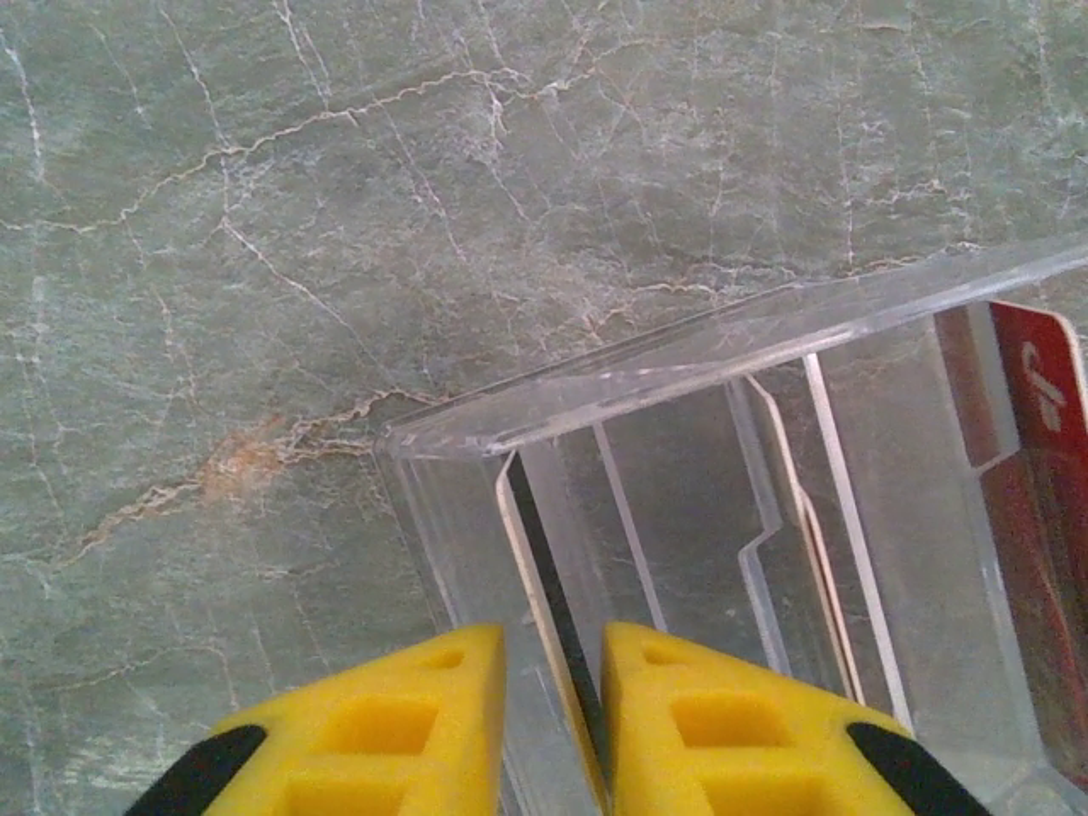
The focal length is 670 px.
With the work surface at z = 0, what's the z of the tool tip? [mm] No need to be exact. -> 43
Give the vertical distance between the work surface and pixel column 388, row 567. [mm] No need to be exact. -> 0
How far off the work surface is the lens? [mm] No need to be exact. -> 131
